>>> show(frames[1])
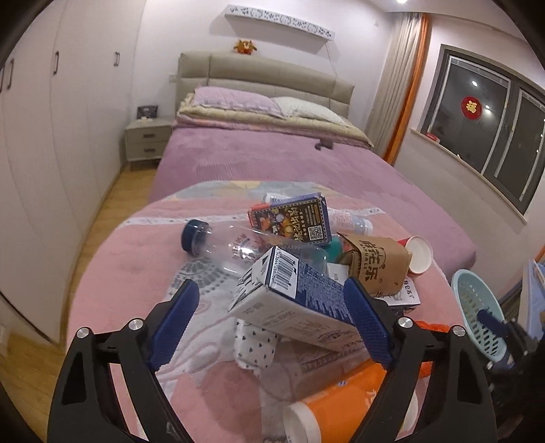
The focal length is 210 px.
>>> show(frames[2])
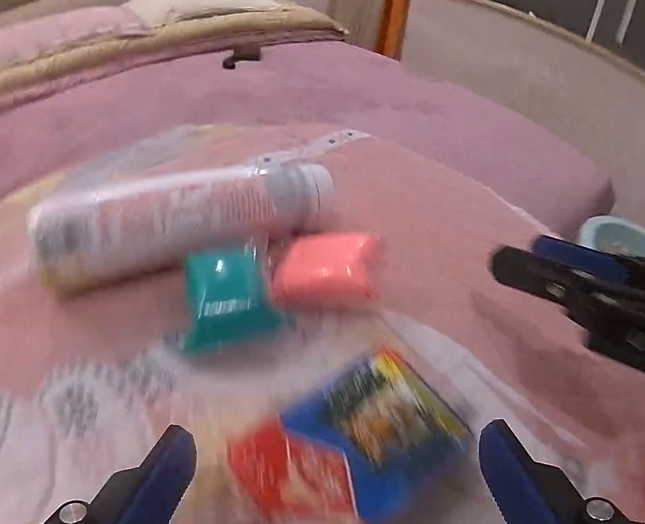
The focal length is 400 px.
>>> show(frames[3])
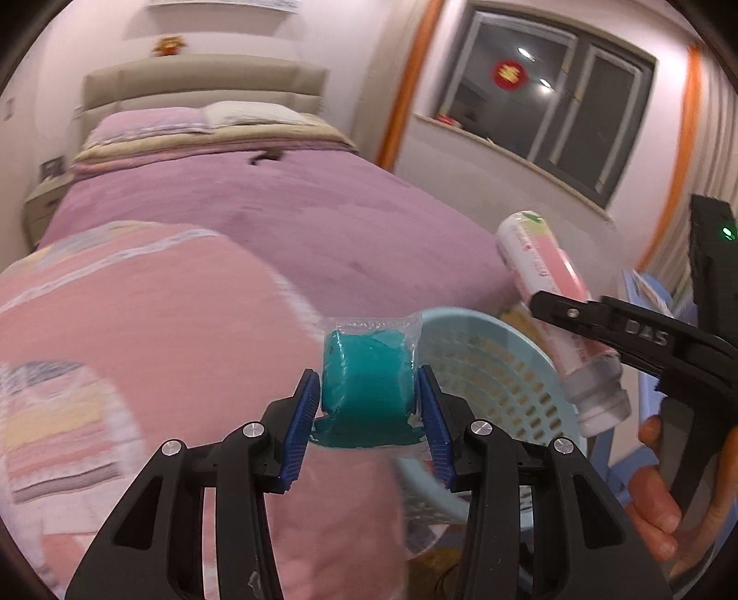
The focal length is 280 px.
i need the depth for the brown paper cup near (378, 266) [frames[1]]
The camera sees the brown paper cup near (378, 266) at a depth of 0.190 m.
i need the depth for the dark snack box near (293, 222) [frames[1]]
The dark snack box near (293, 222) has a depth from the camera of 0.235 m.
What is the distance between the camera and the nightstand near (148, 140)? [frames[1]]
The distance from the camera to the nightstand near (148, 140) is 1.532 m.
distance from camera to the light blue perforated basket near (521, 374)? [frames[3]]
The camera is separated from the light blue perforated basket near (521, 374) by 0.331 m.
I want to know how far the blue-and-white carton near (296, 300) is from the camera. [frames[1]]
The blue-and-white carton near (296, 300) sits 0.124 m from the camera.
